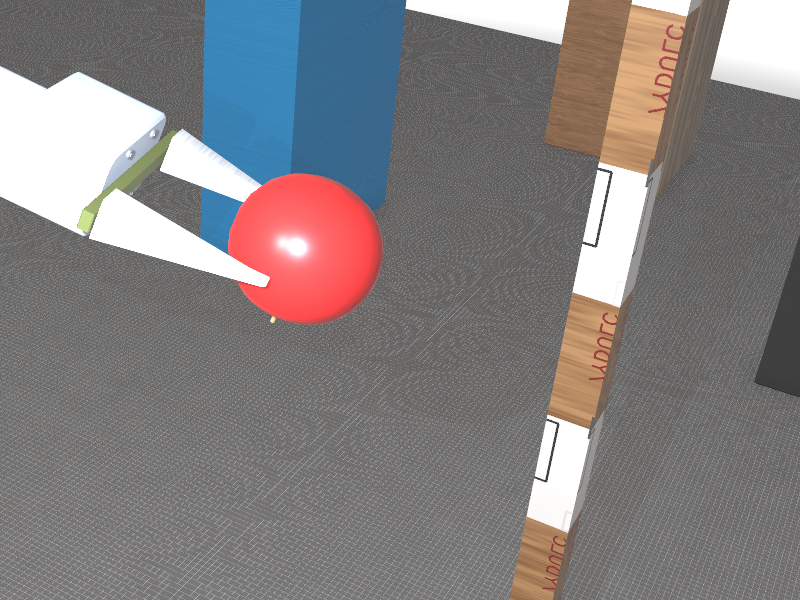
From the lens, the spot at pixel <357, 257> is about 0.53 m away.
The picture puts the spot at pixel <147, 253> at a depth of 0.51 m.
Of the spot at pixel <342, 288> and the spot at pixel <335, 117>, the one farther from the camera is the spot at pixel <335, 117>.
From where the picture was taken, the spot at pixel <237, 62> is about 2.33 m away.
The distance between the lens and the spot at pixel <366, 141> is 2.69 m.
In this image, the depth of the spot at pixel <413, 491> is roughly 1.88 m.
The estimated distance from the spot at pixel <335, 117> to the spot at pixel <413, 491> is 0.98 m.
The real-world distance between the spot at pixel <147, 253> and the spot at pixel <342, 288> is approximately 0.09 m.
